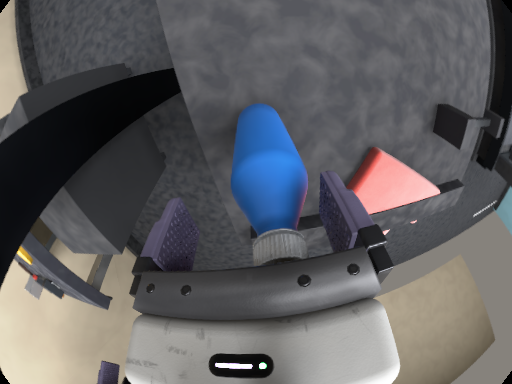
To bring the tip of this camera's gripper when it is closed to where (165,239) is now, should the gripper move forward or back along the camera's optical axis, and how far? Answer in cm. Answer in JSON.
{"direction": "back", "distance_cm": 3.5}

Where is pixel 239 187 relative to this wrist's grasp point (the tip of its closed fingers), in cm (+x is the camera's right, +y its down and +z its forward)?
(-1.0, -1.3, 0.6)

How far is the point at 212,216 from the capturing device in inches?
47.96

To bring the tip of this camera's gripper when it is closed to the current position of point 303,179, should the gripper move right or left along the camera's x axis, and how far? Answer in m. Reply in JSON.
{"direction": "right", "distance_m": 0.038}

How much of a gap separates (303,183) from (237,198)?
5.1 cm

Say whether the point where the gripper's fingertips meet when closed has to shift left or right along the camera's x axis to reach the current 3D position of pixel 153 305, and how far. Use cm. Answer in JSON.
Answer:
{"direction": "left", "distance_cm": 3.7}

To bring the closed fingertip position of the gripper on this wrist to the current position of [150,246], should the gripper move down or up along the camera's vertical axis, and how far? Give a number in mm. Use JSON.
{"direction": "down", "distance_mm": 20}

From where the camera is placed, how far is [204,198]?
111.5cm

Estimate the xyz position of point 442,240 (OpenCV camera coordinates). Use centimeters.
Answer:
(309.3, 80.4, 194.2)

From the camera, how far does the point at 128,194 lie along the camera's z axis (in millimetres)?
325

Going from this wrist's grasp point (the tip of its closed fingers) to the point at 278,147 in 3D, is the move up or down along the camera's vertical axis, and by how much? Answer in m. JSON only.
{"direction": "up", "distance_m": 0.044}

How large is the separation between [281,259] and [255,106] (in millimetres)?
218

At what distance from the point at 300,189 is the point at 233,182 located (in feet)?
0.168

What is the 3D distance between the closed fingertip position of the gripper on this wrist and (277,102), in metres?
0.198

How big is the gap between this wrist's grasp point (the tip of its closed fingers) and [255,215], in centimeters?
1.2

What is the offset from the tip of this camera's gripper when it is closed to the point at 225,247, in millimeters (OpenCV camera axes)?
(-243, 437, 1325)

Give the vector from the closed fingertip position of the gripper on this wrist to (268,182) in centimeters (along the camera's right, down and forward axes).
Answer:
(1.0, -1.6, -0.8)

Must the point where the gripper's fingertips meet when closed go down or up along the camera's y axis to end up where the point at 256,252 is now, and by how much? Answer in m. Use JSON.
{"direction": "down", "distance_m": 0.024}

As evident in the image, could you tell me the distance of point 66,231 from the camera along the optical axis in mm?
234

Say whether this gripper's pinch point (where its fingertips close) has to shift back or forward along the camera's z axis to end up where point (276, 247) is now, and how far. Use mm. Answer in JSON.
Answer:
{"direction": "back", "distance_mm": 39}
